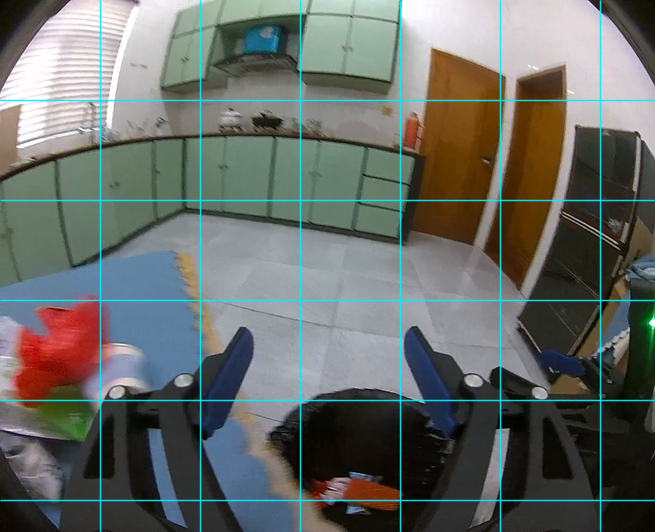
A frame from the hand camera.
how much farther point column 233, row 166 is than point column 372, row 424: 150 cm
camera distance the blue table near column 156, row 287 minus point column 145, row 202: -130 cm
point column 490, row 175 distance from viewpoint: 222 cm
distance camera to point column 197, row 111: 219 cm
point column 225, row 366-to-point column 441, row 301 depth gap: 128 cm
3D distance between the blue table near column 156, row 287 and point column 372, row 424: 45 cm
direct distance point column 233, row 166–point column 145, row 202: 82 cm
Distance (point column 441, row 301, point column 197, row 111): 308 cm
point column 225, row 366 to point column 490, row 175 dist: 298 cm
